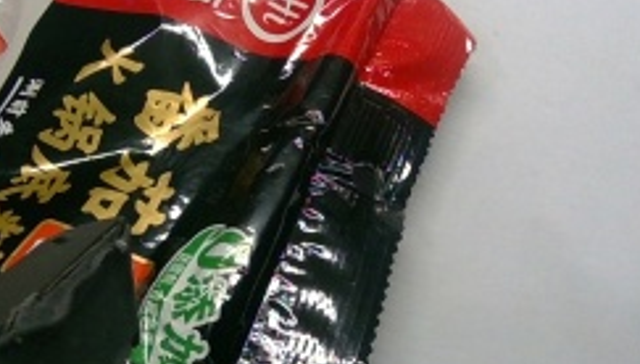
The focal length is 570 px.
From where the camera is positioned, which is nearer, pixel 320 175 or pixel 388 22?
pixel 320 175

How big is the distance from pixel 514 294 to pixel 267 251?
0.248 feet

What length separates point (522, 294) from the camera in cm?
16.2

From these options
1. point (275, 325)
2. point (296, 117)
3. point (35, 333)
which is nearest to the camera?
point (35, 333)

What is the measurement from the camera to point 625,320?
0.157 metres

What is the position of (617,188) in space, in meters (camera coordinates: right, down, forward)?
(0.097, 0.002, 0.181)

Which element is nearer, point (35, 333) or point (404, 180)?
point (35, 333)

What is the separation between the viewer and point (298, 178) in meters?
0.146

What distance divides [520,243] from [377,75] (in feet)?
0.219

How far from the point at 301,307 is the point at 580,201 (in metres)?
0.102

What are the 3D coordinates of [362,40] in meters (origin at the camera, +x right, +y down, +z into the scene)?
(0.013, -0.041, 0.170)

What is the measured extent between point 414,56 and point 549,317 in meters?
0.088

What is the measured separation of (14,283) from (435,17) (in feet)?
0.510

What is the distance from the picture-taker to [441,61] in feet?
0.600

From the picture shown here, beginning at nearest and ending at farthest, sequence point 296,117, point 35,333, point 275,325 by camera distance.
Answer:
point 35,333 → point 275,325 → point 296,117

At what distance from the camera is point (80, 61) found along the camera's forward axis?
0.173m

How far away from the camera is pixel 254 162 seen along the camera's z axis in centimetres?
15.1

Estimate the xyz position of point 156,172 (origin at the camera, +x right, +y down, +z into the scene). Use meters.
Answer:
(-0.043, -0.002, 0.154)

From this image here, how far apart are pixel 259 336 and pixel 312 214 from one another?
0.033 meters

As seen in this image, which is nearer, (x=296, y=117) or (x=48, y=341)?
(x=48, y=341)

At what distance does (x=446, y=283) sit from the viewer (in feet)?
0.542

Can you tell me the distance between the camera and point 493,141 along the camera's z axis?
0.636 ft

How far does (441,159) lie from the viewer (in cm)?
19.0
